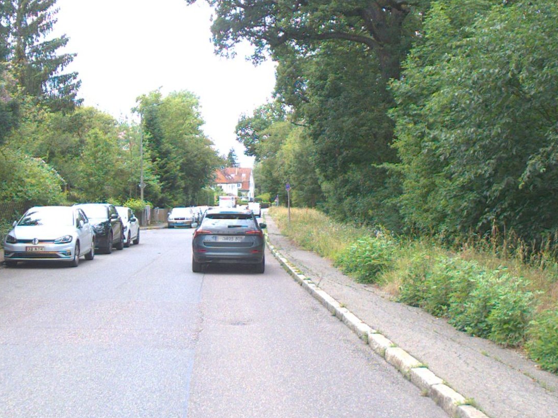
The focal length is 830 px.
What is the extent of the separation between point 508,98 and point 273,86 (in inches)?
1438

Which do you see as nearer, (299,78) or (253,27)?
(253,27)

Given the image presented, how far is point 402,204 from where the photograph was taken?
94.8ft

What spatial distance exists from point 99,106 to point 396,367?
53529mm

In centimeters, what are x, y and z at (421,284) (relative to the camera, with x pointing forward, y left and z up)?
(1242, -209, -106)

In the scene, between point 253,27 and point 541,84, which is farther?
point 253,27

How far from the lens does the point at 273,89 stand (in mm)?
54121

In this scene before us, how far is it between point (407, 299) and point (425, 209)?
11.4 meters

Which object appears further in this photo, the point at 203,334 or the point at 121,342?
the point at 203,334

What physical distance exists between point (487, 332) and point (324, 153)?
104ft

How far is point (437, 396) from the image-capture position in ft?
22.7

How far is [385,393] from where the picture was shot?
701 cm

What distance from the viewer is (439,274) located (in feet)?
38.6

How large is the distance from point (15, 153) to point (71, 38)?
20.1 metres

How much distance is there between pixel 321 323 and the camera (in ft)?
36.3

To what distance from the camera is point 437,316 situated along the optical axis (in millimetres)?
11416

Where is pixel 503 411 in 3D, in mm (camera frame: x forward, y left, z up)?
(6005, -1581, -1364)

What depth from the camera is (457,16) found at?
73.4 ft

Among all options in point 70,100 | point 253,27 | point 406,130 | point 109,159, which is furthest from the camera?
point 109,159

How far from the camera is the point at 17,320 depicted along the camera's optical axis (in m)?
10.6

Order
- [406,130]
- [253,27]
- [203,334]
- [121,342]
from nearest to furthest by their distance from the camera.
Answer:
[121,342] < [203,334] < [406,130] < [253,27]

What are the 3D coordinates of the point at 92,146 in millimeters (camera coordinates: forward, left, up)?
(51995, 11800, 3798)

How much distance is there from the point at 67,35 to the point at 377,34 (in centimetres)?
2273
